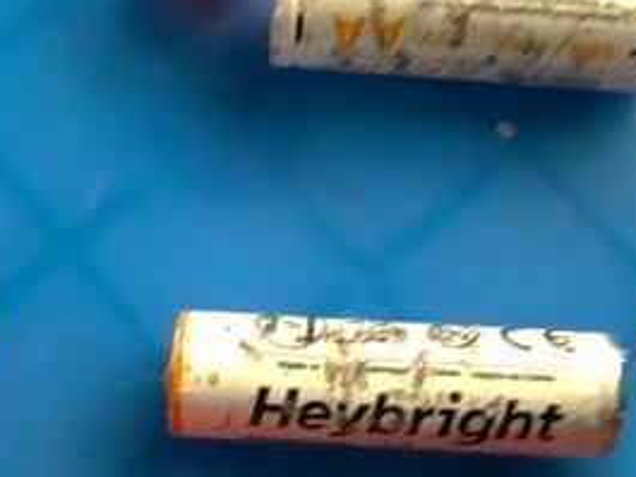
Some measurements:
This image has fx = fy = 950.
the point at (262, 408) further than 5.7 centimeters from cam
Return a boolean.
True
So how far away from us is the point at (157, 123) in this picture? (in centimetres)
Roughly 11.7 centimeters.
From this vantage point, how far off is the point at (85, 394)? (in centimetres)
The camera is 10.8 centimeters from the point at (85, 394).
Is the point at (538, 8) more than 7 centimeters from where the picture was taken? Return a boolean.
True
